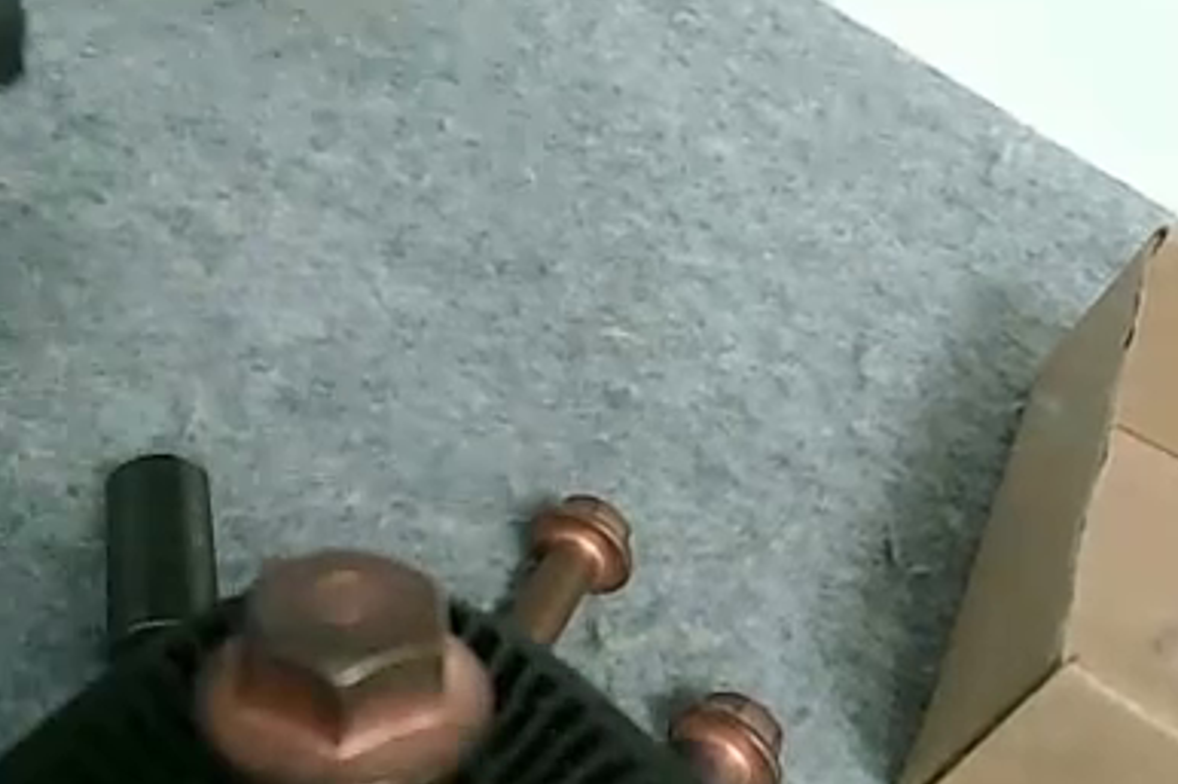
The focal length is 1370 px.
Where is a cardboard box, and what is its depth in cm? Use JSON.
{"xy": [1164, 669], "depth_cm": 28.2}
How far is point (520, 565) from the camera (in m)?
0.26
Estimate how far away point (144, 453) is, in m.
0.25
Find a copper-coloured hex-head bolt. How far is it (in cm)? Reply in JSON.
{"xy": [724, 733], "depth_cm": 22.7}
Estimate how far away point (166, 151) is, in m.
0.31
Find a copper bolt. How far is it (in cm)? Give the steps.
Pixel: (343, 694)
Opposite edges: (205, 675), (486, 675)
Span in the image = 486 − 205 = 281 px
Real span ≈ 2.2 cm
Depth = focal length × real span / span in the image = 1370 × 2.2 / 281 = 10.7 cm
